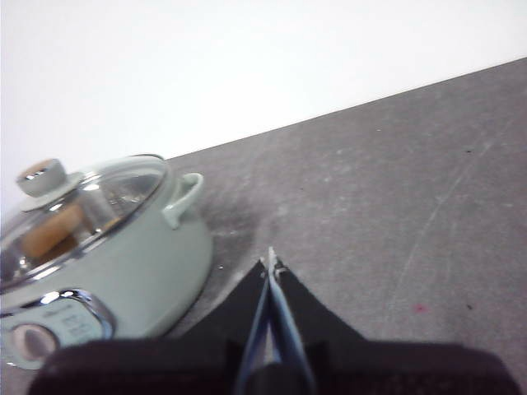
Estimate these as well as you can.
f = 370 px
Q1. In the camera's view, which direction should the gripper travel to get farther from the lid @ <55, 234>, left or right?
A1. right

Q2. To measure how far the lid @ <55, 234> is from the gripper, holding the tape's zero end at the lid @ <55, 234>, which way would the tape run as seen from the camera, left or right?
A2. right

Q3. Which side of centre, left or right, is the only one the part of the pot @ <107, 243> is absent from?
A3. right

